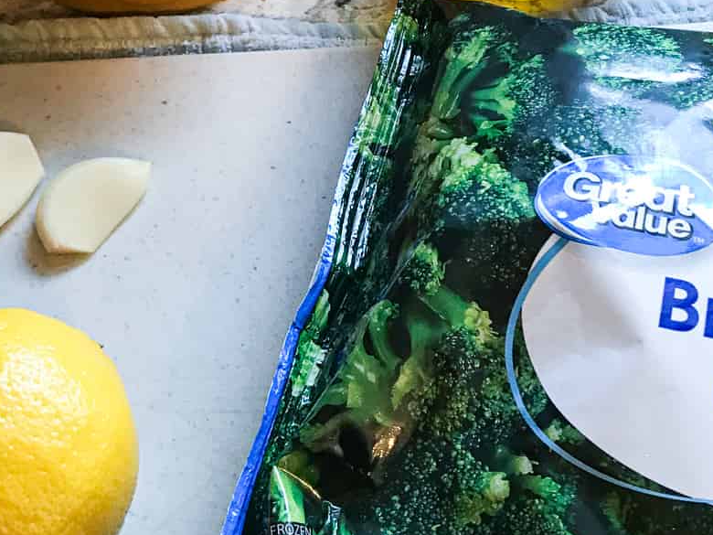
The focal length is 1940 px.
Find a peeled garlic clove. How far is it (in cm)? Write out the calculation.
Position in the image: (90, 203)
Edge pixels: (43, 240), (150, 162)
Span in pixels = √((150 - 43)² + (240 - 162)²) = 132 px
Real span ≈ 3.4 cm
Distance = focal length × real span / span in pixels = 1940 × 3.4 / 132 = 50.0 cm
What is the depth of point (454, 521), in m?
0.415
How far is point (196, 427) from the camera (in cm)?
46.5
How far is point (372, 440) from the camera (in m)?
0.426
